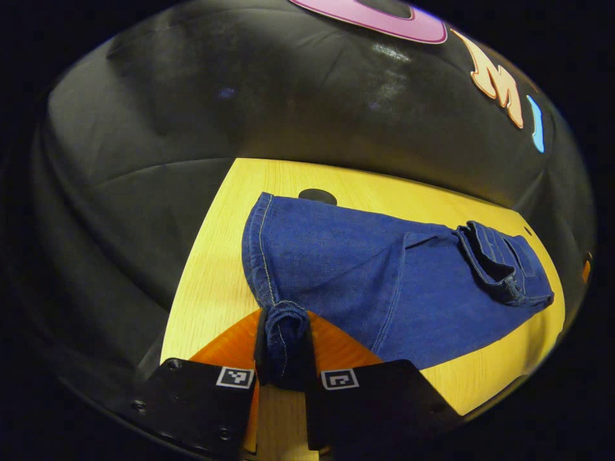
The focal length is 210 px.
I need the depth offset of the surface at (261, 213) relative to the surface at (227, 366), please. No need to be exact. Answer in a sentence. Answer: The depth of the surface at (261, 213) exceeds that of the surface at (227, 366) by 15 cm.
How much extra depth does the surface at (298, 157) have over the surface at (274, 91)? No need to be exact. Answer in a sentence. Answer: The camera's distance to the surface at (298, 157) is greater than its distance to the surface at (274, 91) by 11 cm.
Give me the range from the camera to the surface at (170, 148). No need to be exact. Answer in a sentence. Answer: The surface at (170, 148) appears at a camera distance of 29 cm.
